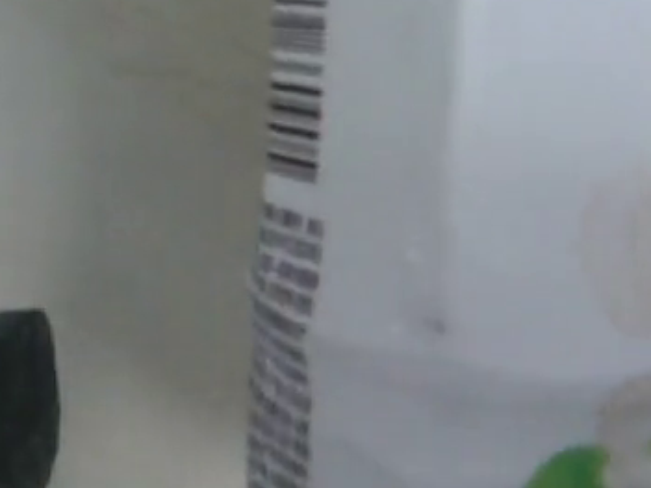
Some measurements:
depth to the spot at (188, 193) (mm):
146
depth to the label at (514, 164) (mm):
83
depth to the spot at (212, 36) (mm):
139
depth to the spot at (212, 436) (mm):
158
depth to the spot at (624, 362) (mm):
89
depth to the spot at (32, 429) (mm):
118
